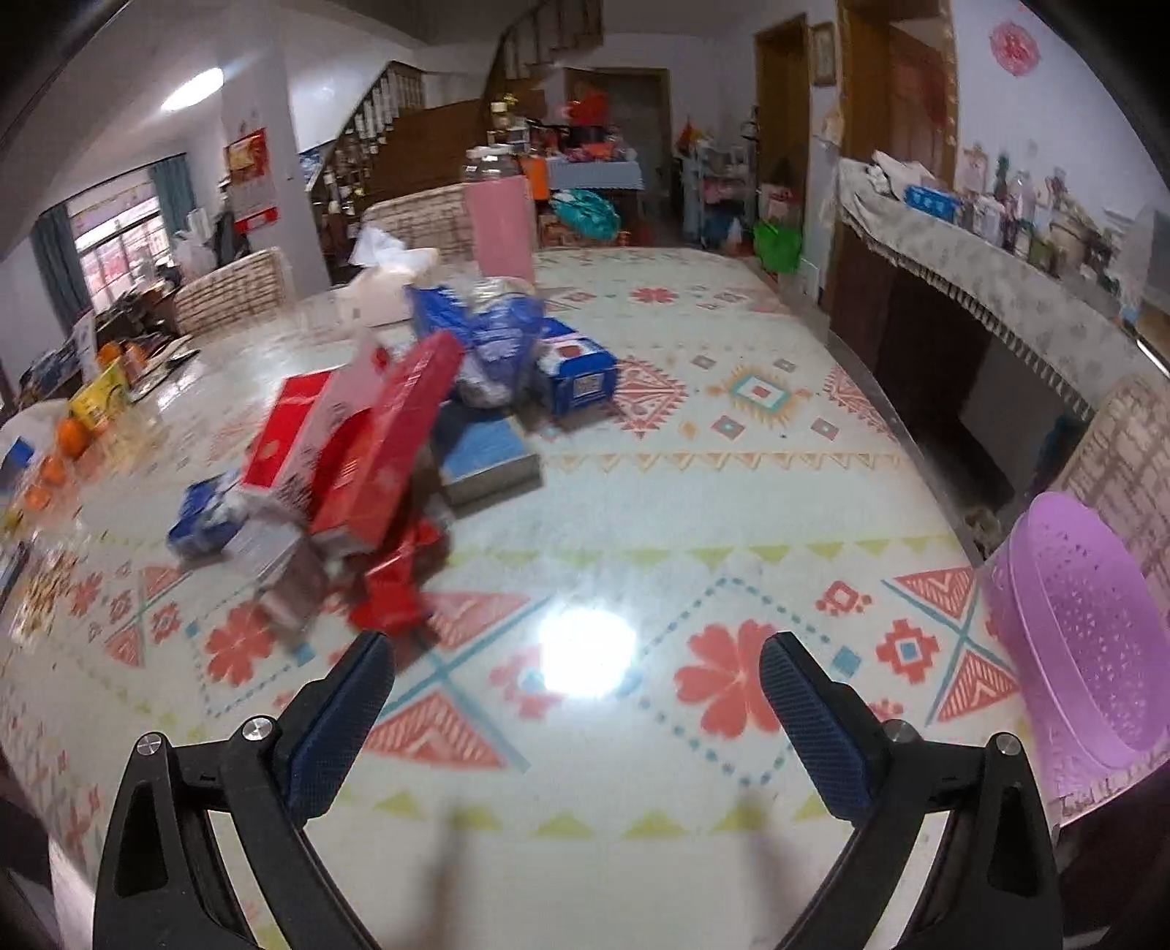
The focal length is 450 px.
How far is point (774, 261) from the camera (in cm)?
243.2
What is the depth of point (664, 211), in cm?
378.1
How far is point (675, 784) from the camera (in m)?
0.135
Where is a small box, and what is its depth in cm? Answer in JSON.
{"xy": [575, 374], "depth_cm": 27.1}
